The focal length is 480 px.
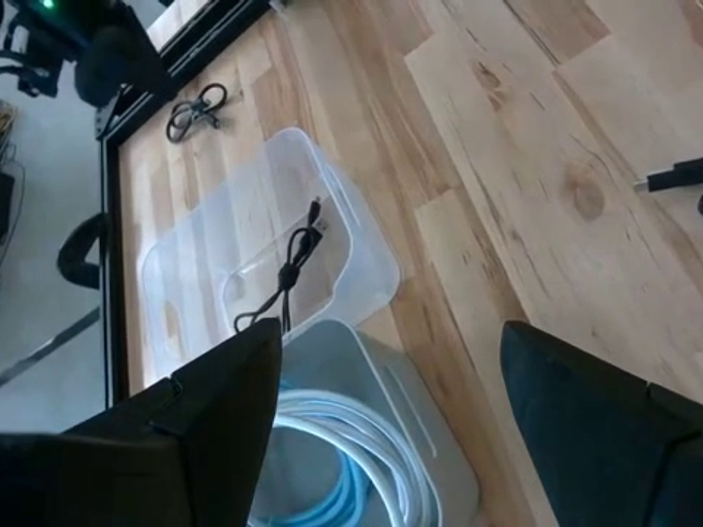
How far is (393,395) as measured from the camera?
10.15 inches

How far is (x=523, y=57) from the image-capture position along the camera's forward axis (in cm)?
35.6

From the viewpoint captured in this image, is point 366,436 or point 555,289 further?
point 555,289

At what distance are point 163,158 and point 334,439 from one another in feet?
1.581

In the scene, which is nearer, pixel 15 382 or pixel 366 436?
pixel 366 436

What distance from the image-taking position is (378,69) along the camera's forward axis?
43.7 centimetres

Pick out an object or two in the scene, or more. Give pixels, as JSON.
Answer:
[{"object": "clear bin", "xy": [252, 240]}]

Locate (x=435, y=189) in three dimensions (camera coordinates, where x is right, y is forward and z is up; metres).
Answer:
(0.065, 0.367, 0.057)

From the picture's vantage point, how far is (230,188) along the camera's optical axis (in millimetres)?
509

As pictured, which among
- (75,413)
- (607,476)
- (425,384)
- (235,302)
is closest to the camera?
(607,476)

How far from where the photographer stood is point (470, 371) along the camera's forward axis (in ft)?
1.029

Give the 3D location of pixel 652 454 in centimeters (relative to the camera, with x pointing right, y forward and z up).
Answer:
(3.9, 6.0, -2.4)

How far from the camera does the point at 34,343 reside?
2.499 m

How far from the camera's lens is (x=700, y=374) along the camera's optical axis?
246 mm

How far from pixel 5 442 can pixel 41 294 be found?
306.5 cm

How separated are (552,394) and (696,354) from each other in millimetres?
224

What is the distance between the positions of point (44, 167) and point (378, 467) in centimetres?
353.0

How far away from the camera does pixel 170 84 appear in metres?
0.498
